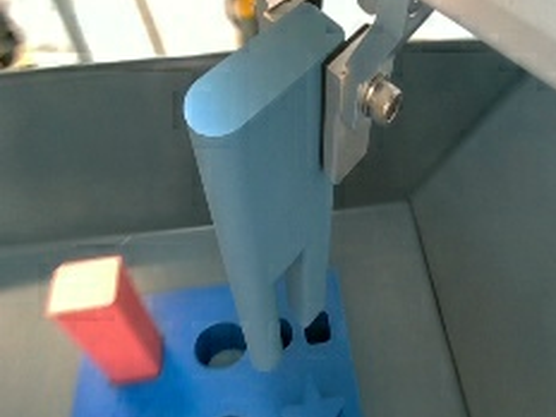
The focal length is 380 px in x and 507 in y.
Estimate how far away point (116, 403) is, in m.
0.30
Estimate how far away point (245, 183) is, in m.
0.12
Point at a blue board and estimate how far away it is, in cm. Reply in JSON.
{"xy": [180, 408], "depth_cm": 29.6}
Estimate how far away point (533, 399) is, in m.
0.31
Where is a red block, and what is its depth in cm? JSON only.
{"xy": [97, 303], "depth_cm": 22.8}
